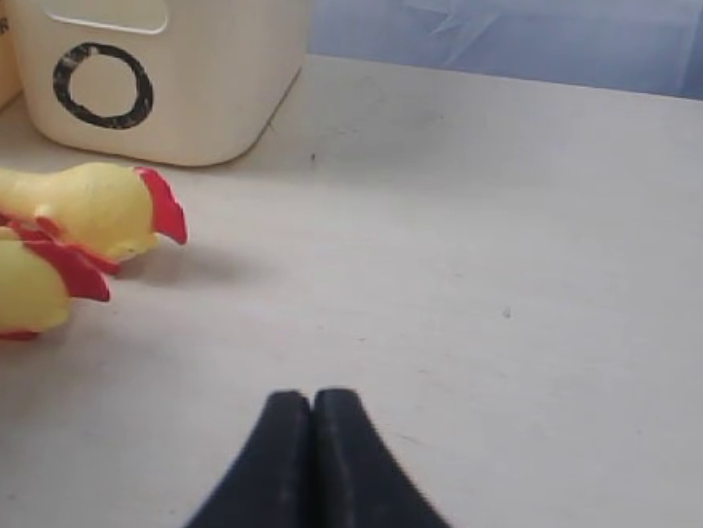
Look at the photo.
Measured from the camera, pixel (55, 519) is 30 centimeters away.
The distance of pixel (307, 16) from pixel (557, 387) is about 35 centimeters.
The camera sees pixel (77, 312) at a depth of 39 centimeters.
